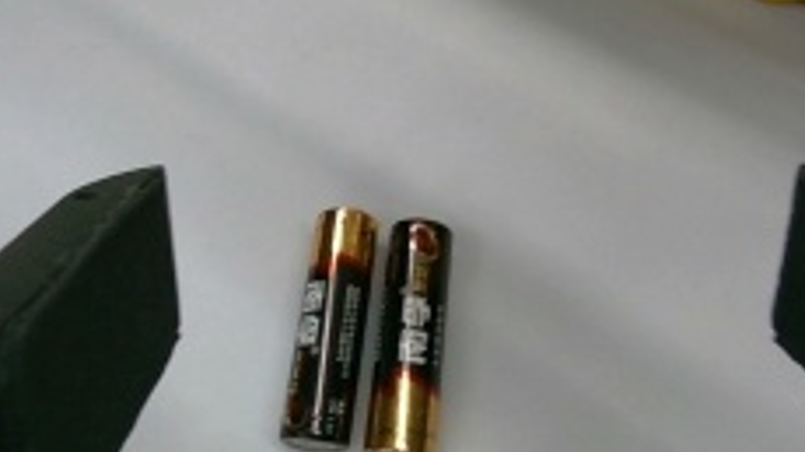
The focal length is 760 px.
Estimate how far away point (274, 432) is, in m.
0.154
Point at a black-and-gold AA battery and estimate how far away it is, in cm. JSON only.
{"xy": [421, 243], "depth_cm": 16.2}
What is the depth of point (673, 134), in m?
0.188
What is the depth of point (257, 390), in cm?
15.8
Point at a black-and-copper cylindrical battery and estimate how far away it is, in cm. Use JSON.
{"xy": [344, 254], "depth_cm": 16.1}
